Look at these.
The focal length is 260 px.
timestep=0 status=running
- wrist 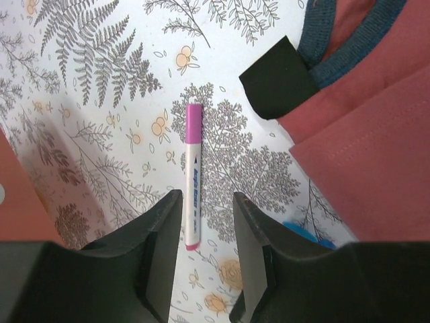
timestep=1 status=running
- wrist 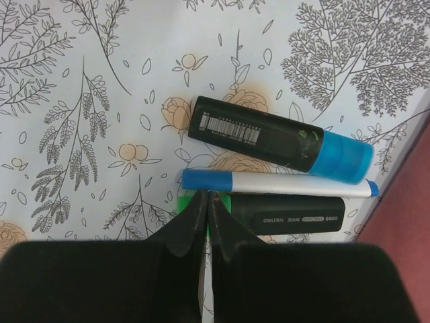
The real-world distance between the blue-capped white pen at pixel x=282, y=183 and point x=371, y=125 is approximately 67 mm.
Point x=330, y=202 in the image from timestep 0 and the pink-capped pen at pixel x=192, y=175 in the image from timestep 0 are 101 mm apart.
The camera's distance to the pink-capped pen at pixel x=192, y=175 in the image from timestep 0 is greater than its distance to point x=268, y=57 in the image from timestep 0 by 52 mm.
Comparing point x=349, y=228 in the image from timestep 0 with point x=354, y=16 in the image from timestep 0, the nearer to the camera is point x=354, y=16 in the image from timestep 0.
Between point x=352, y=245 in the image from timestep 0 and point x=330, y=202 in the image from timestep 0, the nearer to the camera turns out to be point x=352, y=245 in the image from timestep 0.
